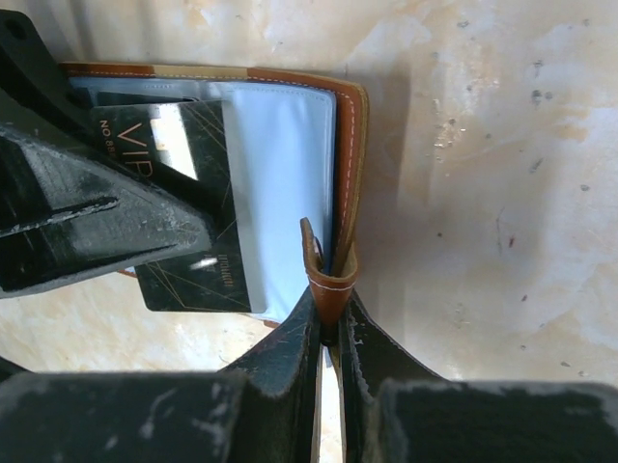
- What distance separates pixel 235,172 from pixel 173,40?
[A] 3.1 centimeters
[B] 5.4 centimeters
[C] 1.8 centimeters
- B
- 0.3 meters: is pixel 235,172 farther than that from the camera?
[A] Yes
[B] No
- B
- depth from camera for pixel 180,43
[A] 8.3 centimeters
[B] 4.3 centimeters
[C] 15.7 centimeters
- C
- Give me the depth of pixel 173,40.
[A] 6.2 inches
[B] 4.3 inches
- A
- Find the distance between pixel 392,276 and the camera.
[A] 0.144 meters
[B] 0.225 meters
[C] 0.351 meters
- A
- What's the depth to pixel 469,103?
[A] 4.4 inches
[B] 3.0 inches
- A
